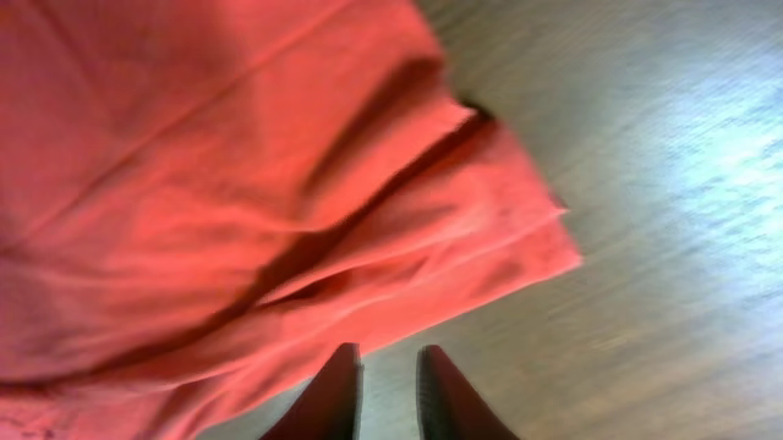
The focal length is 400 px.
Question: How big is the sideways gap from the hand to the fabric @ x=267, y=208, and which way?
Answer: left 7.0 centimeters

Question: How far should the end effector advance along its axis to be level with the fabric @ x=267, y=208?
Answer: 13.8 centimeters

